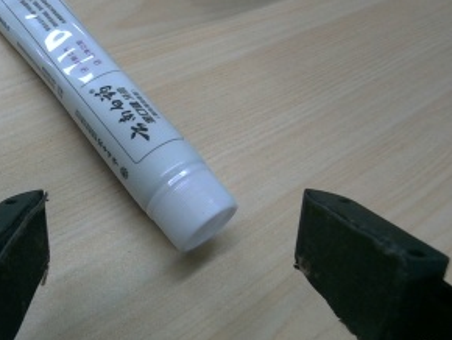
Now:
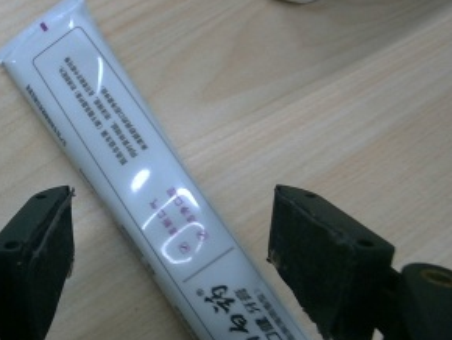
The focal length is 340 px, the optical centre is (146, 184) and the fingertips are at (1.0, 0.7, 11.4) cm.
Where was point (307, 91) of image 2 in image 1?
[196, 27]
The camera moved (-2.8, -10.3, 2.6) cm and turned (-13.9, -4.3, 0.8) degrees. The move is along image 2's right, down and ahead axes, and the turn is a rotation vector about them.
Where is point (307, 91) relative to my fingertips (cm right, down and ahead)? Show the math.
In image 1: (196, 27)
Lens distortion: small
Without the rotation = (196, 27) rotated by (13.9, 4.3, -0.8) degrees = (230, -93)
Disparity in y = -93 - 91 = -184 px
Pixels from centre = -93 - 184 = -277 px
Depth = (focal length * move down - pixels from centre * move ahead) / disparity = (340 * (-10.3) - (-277) * 2.6) / (-184) = (-3502 - (-720.2)) / (-184) = -2781.8 / (-184) = 15.1 cm
Right of the camera = (x - centre x) * depth / focal length = (307 - 146) * 15.1 / 340 = 7.2 cm
Down from the camera = (y - centre y) * depth / focal length = (91 - 184) * 15.1 / 340 = -4.1 cm
Offset = (right, down, depth) - fingertips = (7.2, -4.1, 15.1) - (1.0, 0.7, 11.4) = (6.2, -4.8, 3.7) cm
Between the fingers? no
